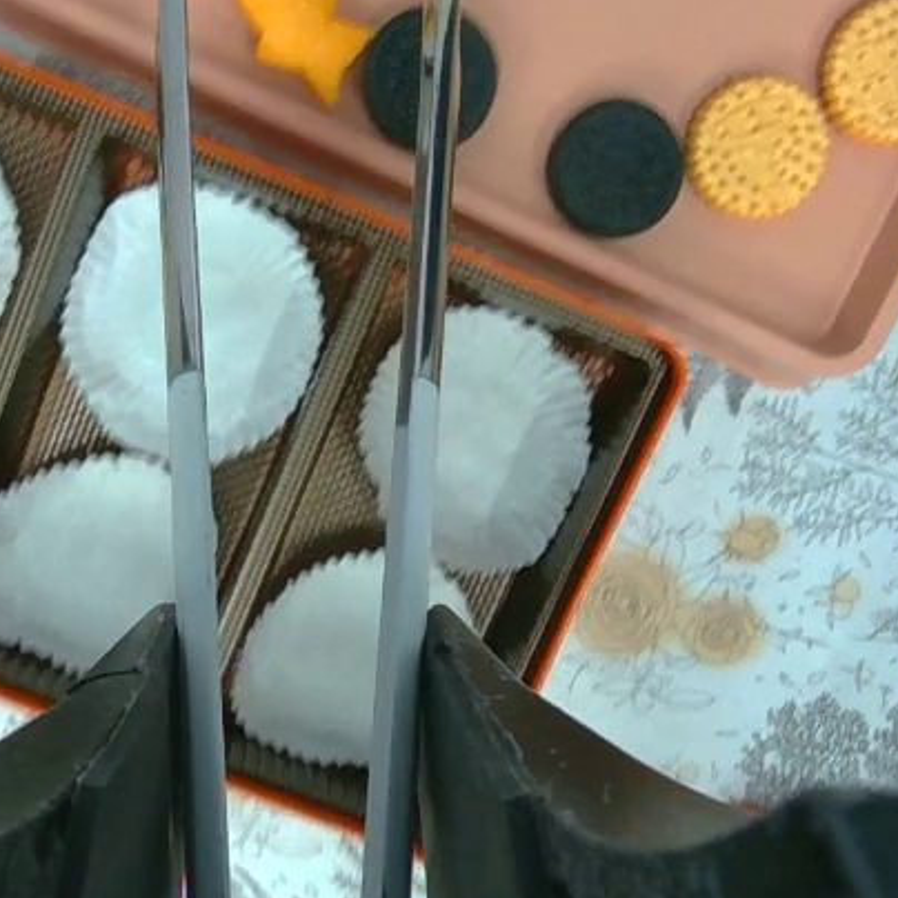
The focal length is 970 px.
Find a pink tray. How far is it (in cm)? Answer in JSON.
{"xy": [776, 292], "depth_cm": 34.6}
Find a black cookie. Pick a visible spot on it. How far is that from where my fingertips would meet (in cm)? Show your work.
Where the fingertips would meet: pixel (306, 623), depth ≈ 14.9 cm
Black cookie: pixel (612, 165), depth ≈ 32.6 cm
Ahead = object depth - fingertip depth = 32.6 - 14.9 = 17.7 cm
Right of the fingertips ≈ 10.3 cm
Down from the fingertips ≈ -13.4 cm
Distance = √(ahead² + right² + down²) = √(17.7² + 10.3² + (-13.4)²) = 24.5 cm
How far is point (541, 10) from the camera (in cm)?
33.0
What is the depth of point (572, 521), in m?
0.346
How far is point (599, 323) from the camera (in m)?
0.316
